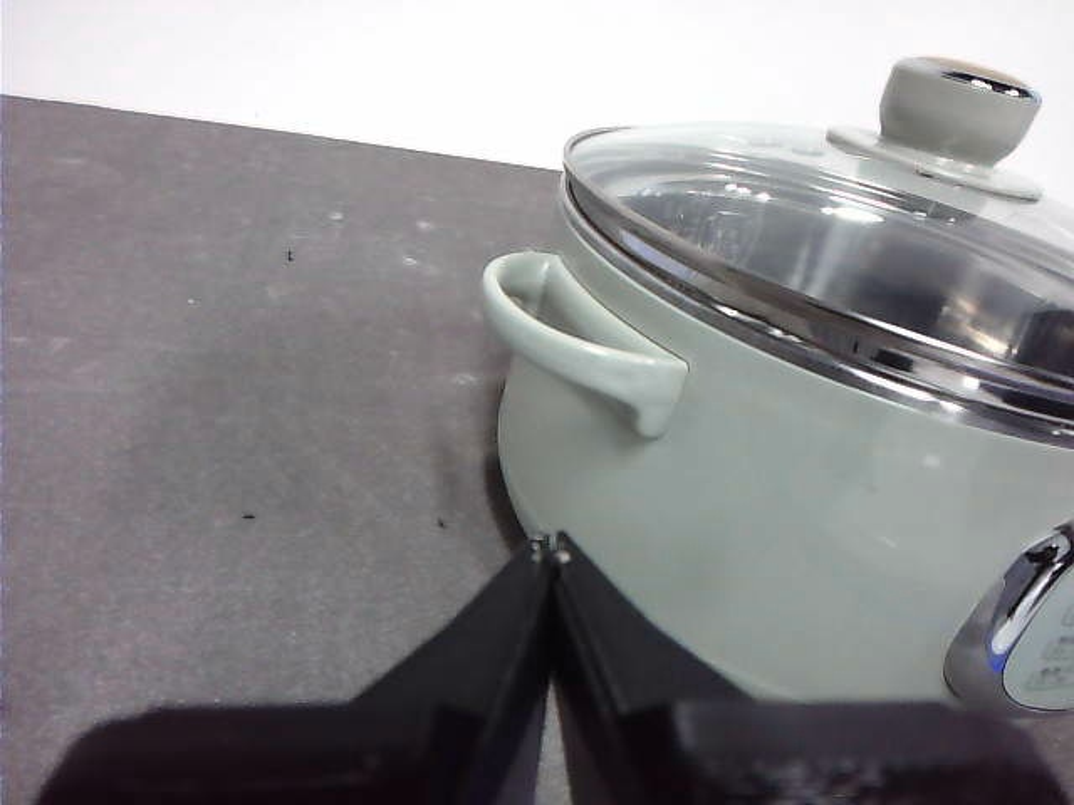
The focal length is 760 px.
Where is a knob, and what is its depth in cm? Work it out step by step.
Location: (945, 108)
Edges: (884, 90), (1026, 129)
Span in the image = sqrt((1026 - 884)**2 + (129 - 90)**2) = 147 px
Actual span ~ 4.4 cm
Depth = focal length * actual span / span in the image = 760 * 4.4 / 147 = 22.7 cm
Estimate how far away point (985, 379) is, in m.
0.178
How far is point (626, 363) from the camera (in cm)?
21.2
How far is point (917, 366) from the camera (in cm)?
18.2
